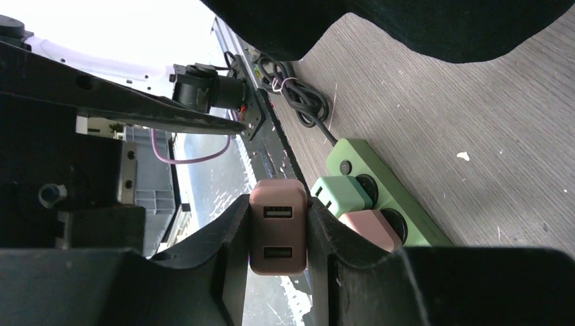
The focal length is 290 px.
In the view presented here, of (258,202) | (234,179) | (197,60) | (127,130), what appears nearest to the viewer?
(258,202)

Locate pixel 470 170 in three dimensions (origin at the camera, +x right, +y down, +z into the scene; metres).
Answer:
(0.152, 0.003, 0.237)

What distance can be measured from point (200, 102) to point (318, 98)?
24.4 centimetres

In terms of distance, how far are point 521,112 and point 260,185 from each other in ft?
0.672

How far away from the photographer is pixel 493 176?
8.79 inches

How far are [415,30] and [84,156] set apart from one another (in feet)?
0.585

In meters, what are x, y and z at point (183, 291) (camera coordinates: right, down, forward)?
(-0.017, 0.022, 0.050)

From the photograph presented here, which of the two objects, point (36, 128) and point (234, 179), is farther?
point (234, 179)

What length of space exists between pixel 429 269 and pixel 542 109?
0.239 meters

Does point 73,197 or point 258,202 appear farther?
point 73,197

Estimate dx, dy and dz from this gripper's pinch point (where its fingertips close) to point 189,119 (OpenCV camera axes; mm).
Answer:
(-48, -43, 8)

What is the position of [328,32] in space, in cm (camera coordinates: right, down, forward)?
(5.9, -17.8, 38.9)

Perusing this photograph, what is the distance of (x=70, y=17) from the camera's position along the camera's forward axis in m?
0.649

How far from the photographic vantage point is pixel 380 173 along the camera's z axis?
0.951 feet

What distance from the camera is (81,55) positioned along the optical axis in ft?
1.409

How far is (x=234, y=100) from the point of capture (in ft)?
1.874

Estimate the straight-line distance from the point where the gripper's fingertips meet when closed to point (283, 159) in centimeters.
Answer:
32.7

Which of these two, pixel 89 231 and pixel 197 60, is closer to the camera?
pixel 89 231

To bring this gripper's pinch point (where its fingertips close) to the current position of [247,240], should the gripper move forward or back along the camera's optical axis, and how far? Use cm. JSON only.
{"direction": "back", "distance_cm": 3.3}

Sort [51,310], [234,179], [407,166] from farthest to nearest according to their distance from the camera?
1. [234,179]
2. [407,166]
3. [51,310]

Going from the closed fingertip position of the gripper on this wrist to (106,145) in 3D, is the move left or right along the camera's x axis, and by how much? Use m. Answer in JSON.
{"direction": "left", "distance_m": 0.106}

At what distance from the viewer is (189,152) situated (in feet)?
3.105

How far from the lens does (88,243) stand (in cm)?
16.2

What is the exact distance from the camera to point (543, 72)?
0.654ft

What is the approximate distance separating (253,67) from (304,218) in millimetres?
510

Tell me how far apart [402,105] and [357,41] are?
107 millimetres

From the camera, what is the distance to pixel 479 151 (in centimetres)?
23.2
